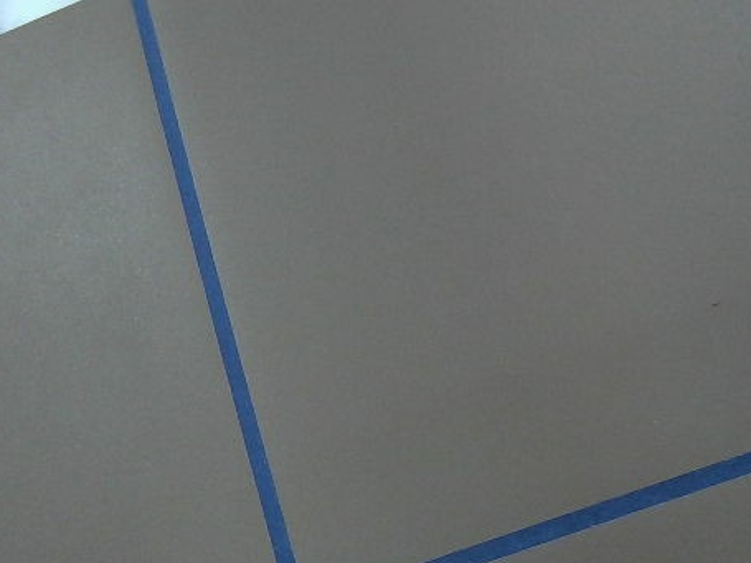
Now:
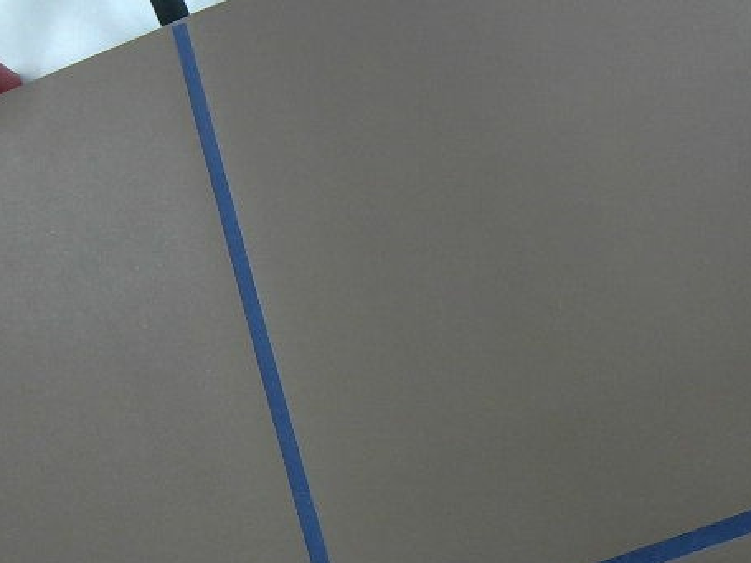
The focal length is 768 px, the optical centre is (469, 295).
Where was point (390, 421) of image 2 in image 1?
[344, 383]
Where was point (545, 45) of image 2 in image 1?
[503, 4]
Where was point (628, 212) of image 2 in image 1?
[582, 174]
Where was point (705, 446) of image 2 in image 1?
[653, 408]
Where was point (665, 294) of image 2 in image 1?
[617, 257]
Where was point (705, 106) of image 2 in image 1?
[662, 67]
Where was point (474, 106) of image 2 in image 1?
[431, 67]
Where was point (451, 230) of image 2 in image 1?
[406, 192]
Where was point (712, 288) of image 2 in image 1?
[663, 251]
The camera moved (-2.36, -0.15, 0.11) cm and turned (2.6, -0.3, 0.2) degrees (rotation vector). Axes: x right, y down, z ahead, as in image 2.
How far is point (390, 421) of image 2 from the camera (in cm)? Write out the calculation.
Match in image 1: (344, 383)
Lens distortion: small
With the camera's turn undone = (344, 383) rotated by (-2.6, 0.3, -0.2) degrees = (348, 419)
Parallax in x = 348 - 390 = -42 px
Pixels from centre = 348 - 469 = -121 px
Depth = (focal length * move right - pixels from centre * move ahead) / parallax = (768 * (-2.36) - (-121) * 0.11) / (-42) = (-1812.48 - (-13.31)) / (-42) = -1799.17 / (-42) = 42.8 cm
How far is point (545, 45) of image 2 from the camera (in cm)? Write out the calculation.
Match in image 1: (503, 4)
Lens distortion: small
With the camera's turn undone = (503, 4) rotated by (-2.6, 0.3, -0.2) degrees = (506, 43)
Parallax in x = 506 - 545 = -39 px
Pixels from centre = 506 - 469 = 37 px
Depth = (focal length * move right - pixels from centre * move ahead) / parallax = (768 * (-2.36) - 37 * 0.11) / (-39) = (-1812.48 - 4.07) / (-39) = -1816.55 / (-39) = 46.6 cm
